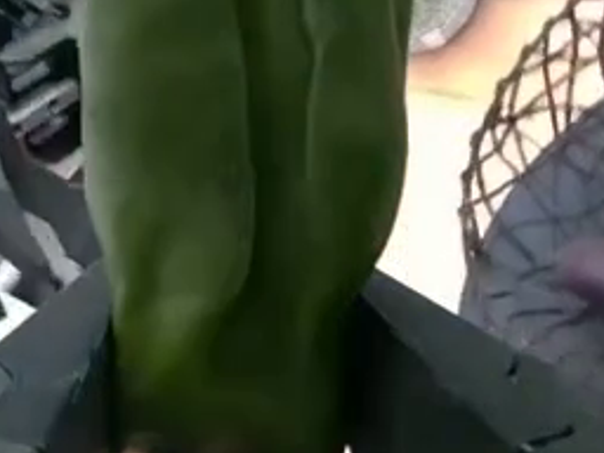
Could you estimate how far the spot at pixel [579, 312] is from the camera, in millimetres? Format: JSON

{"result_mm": 446}

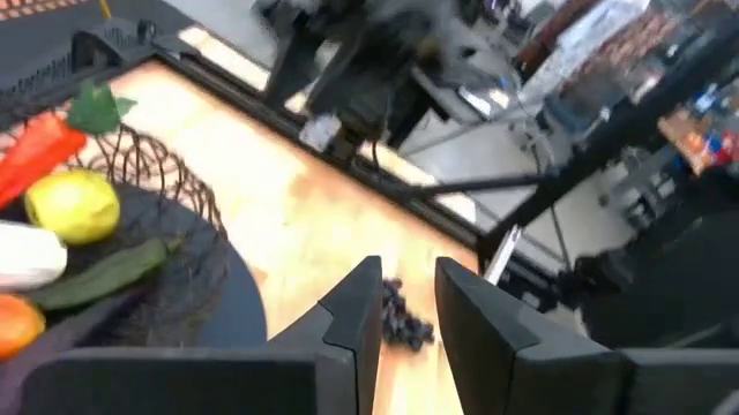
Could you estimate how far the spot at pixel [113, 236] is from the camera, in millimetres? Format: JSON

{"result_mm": 410}

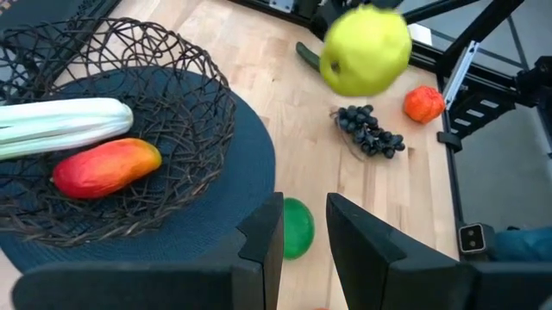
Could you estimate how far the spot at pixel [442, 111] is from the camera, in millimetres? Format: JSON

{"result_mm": 635}

